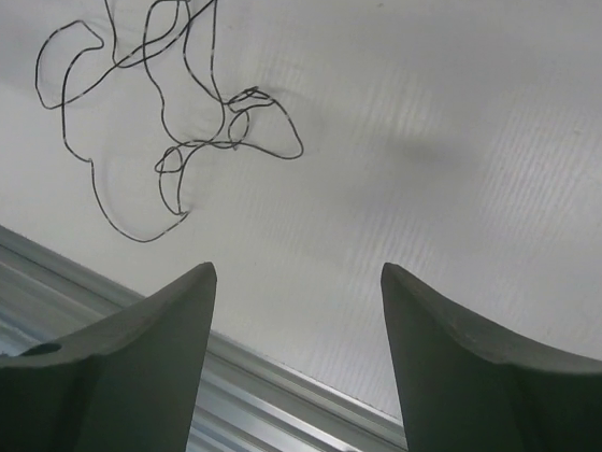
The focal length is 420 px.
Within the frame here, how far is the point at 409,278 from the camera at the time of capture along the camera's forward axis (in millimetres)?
124

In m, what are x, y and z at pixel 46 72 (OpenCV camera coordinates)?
(-0.205, -0.124, 0.335)

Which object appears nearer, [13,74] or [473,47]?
[473,47]

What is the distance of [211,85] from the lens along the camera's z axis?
290 millimetres

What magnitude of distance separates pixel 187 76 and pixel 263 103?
6.2cm

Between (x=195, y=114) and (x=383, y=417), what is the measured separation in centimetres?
25.9

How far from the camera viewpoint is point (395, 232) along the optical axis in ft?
0.891

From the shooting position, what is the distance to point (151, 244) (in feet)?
1.116

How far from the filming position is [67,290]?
384 millimetres

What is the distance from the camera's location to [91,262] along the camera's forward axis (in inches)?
14.42

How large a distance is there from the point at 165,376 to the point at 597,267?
0.808 ft

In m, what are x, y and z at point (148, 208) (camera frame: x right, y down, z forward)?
(-0.121, -0.014, 0.332)

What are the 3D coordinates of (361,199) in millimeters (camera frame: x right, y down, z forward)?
(40, -17, 274)

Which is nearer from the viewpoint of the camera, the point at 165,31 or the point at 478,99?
the point at 478,99

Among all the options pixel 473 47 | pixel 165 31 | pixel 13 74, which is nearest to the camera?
pixel 473 47

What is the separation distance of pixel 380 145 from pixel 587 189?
0.118 m

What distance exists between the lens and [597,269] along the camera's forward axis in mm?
238

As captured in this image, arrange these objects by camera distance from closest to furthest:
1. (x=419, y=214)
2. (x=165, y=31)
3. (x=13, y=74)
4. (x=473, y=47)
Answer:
(x=473, y=47)
(x=419, y=214)
(x=165, y=31)
(x=13, y=74)

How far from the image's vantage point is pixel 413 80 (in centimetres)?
24.7

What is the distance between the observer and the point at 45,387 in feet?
0.170

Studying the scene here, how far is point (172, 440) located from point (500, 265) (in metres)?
0.219

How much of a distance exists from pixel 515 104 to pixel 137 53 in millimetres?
256

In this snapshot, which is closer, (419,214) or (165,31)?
(419,214)
